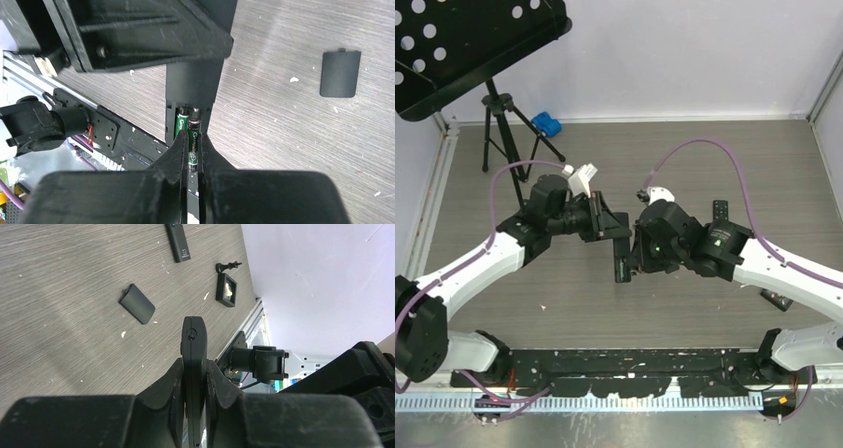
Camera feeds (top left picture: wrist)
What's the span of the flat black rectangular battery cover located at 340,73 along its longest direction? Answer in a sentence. In the real world, the longest dimension of the flat black rectangular battery cover located at 340,73 is about 61 mm.
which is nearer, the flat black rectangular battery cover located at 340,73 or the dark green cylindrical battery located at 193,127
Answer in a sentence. Looking at the flat black rectangular battery cover located at 340,73 and the dark green cylindrical battery located at 193,127, what sits nearer the lens is the dark green cylindrical battery.
